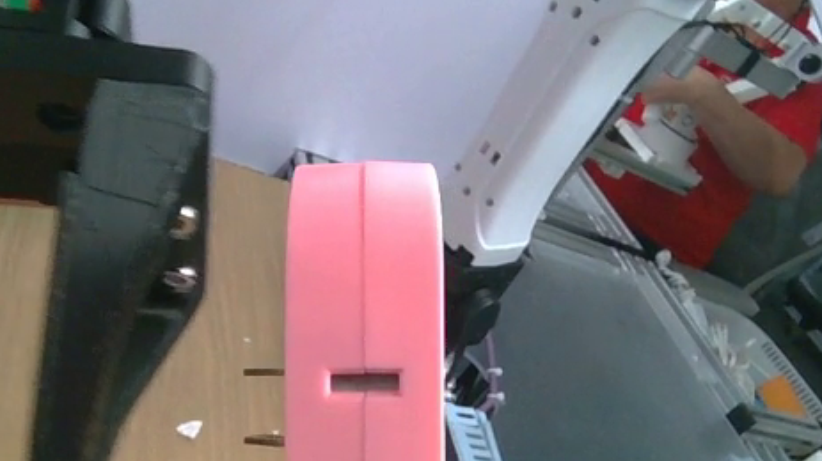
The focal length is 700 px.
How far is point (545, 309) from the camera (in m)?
0.780
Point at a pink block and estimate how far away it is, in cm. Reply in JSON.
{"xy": [363, 364], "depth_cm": 7.0}
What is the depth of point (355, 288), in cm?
7.1
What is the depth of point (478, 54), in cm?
73.0
